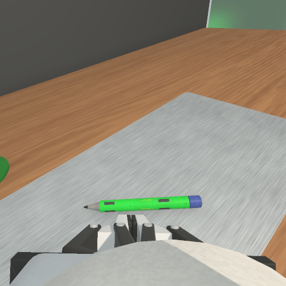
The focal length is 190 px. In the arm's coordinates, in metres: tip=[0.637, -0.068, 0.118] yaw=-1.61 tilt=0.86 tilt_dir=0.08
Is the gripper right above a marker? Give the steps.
Marker: at (147, 203)
Spot straight below the gripper: (138, 272)
Offset right in the image ≈ 0.017 m
Offset up in the image ≈ 0.069 m
Image right, in the arm's axes = (cos(yaw), sin(yaw)) = (cos(-1.61), sin(-1.61)) = (-0.039, -0.999)
Image up, in the arm's axes = (-sin(yaw), cos(yaw)) = (0.999, -0.039)
Move = offset right × image right + offset up × image up = 0.017 × (-0.039, -0.999) + 0.069 × (0.999, -0.039) = (0.068, -0.020) m
Target = tip + move = (0.637, -0.068) + (0.068, -0.020) = (0.705, -0.088) m
Distance to move = √(0.068² + (-0.020)²) = 0.071 m
Lined up (within 0.02 m)? 0.071 ≥ 0.02, so no
